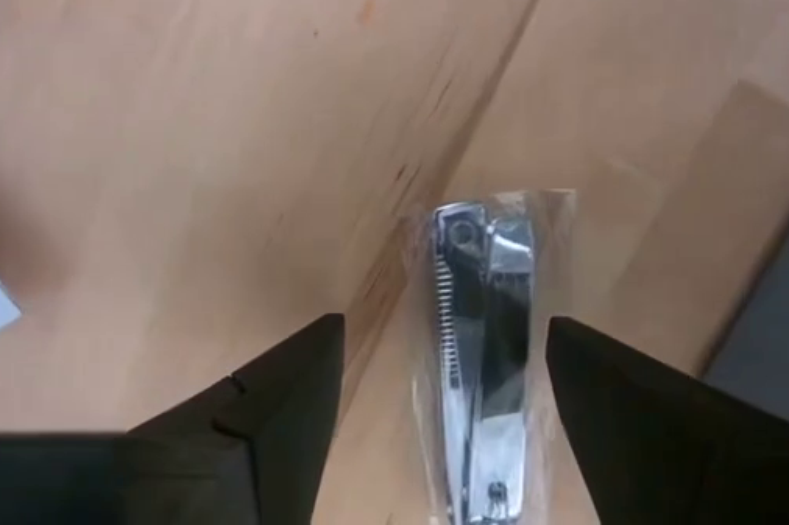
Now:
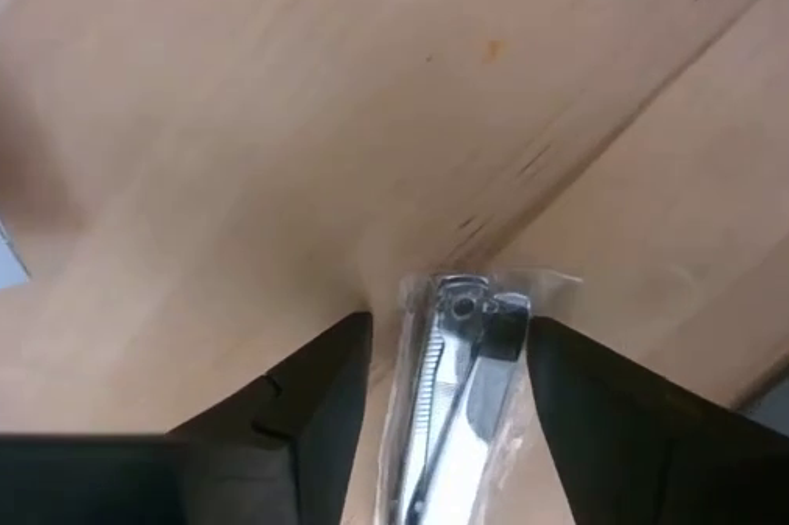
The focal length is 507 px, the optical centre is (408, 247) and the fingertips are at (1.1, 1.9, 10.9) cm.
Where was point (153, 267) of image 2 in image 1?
[134, 291]
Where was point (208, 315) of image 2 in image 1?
[192, 327]
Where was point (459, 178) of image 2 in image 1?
[378, 133]
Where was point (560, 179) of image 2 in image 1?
[474, 106]
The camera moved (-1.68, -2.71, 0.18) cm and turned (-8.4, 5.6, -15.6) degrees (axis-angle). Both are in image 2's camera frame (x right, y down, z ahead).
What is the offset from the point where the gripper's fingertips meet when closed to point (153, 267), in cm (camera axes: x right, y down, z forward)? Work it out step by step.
Same point in image 1: (134, 291)
Lens distortion: small
With the camera's turn undone = (134, 291) rotated by (8.4, -5.6, 15.6) degrees = (72, 130)
Parallax in y = 130 - 267 = -137 px
Pixels from centre = 130 - 247 = -117 px
Depth = (focal length · move down - pixels from centre · move ahead) / parallax = (507 · (-2.71) - (-117) · 0.18) / (-137) = (-1373.97 - (-21.06)) / (-137) = -1352.91 / (-137) = 9.9 cm
Right of the camera = (x - centre x) · depth / focal length = (153 - 408) · 9.9 / 507 = -5.0 cm
Down from the camera = (y - centre y) · depth / focal length = (267 - 247) · 9.9 / 507 = 0.4 cm
Offset = (right, down, depth) - fingertips = (-5.0, 0.4, 9.9) - (1.1, 1.9, 10.9) = (-6.1, -1.5, -1.0) cm
Is that point where the fingertips would close? no
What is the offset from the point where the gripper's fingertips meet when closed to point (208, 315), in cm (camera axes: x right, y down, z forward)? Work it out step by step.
Same point in image 1: (192, 327)
Lens distortion: small
With the camera's turn undone = (192, 327) rotated by (8.4, -5.6, 15.6) degrees = (128, 184)
Parallax in y = 184 - 315 = -131 px
Pixels from centre = 184 - 247 = -63 px
Depth = (focal length · move down - pixels from centre · move ahead) / parallax = (507 · (-2.71) - (-63) · 0.18) / (-131) = (-1373.97 - (-11.34)) / (-131) = -1362.63 / (-131) = 10.4 cm
Right of the camera = (x - centre x) · depth / focal length = (208 - 408) · 10.4 / 507 = -4.1 cm
Down from the camera = (y - centre y) · depth / focal length = (315 - 247) · 10.4 / 507 = 1.4 cm
Offset = (right, down, depth) - fingertips = (-4.1, 1.4, 10.4) - (1.1, 1.9, 10.9) = (-5.2, -0.5, -0.5) cm
Is that point where the fingertips would close? no
